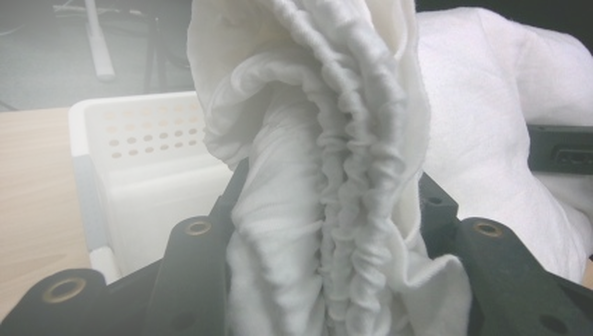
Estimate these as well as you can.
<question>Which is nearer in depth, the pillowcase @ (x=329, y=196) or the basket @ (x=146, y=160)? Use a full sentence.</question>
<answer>Depth-wise, of the pillowcase @ (x=329, y=196) and the basket @ (x=146, y=160), the nearer is the pillowcase.</answer>
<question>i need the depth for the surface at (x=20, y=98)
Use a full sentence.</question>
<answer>The camera sees the surface at (x=20, y=98) at a depth of 111.9 cm.</answer>
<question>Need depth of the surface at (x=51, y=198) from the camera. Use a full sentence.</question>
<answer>In this image, the depth of the surface at (x=51, y=198) is roughly 27.0 cm.</answer>
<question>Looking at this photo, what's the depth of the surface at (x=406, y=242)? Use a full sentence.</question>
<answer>The surface at (x=406, y=242) has a depth from the camera of 6.7 cm.</answer>
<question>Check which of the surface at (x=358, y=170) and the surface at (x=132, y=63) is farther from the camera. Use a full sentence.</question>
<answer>Depth comparison of the surface at (x=358, y=170) and the surface at (x=132, y=63): the farther is the surface at (x=132, y=63).</answer>
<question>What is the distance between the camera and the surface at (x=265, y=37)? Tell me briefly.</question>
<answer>The surface at (x=265, y=37) is at a depth of 8.4 cm.</answer>
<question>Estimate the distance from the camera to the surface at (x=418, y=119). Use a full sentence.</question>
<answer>The picture puts the surface at (x=418, y=119) at a depth of 6.3 cm.</answer>
